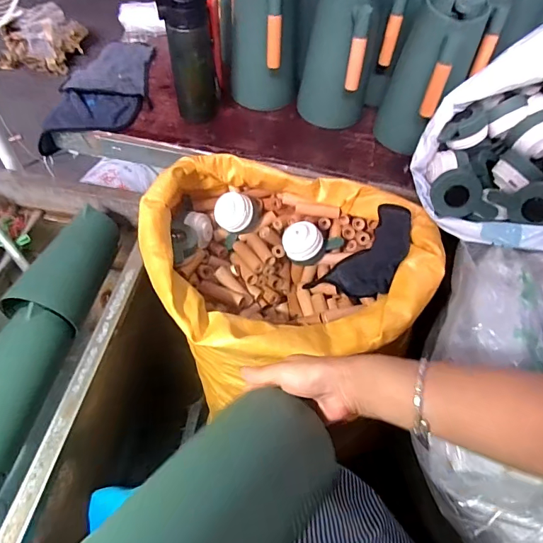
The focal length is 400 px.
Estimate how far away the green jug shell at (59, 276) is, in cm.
76.4
